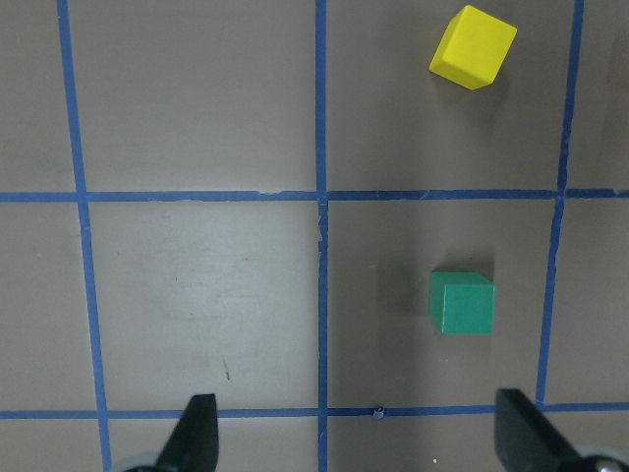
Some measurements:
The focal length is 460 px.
Determine whether the yellow cube at column 470, row 54 is positioned to the right of the gripper in the frame.
Yes.
In this image, how far are the gripper's fingertips from the green cube at column 462, row 295? [inches] Number only.
11.6
Find the gripper-frame vertical offset from the pointing axis to the yellow cube at column 470, row 54. [inches] Number only. Count up as positive.
7.3
